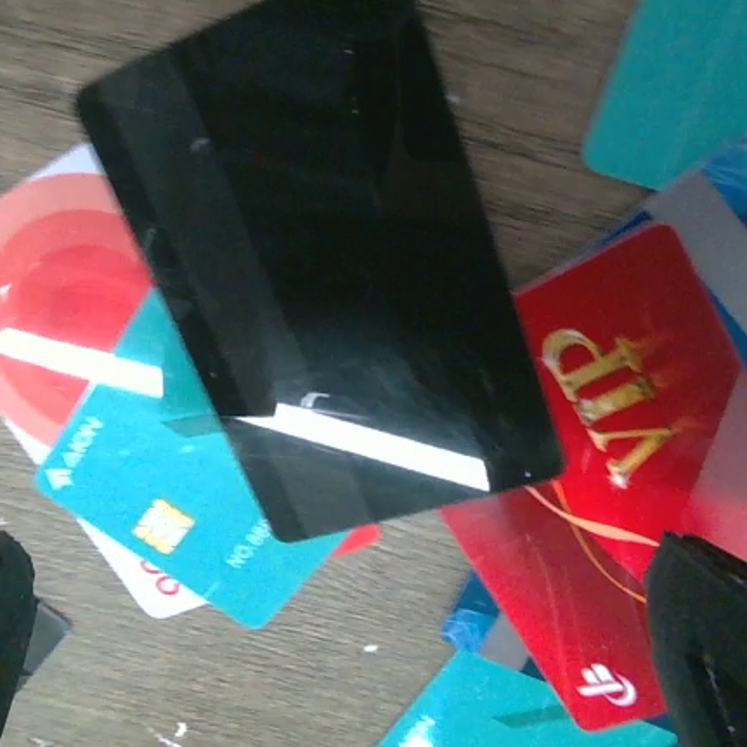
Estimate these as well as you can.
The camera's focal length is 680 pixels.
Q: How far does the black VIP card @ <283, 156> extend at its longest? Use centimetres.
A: 8.6 cm
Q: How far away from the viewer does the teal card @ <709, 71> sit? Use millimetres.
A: 91 mm
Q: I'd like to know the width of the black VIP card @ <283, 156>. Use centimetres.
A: 5.3 cm
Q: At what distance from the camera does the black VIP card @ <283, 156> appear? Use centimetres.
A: 10.3 cm
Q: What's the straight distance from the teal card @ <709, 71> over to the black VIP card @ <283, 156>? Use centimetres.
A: 6.1 cm
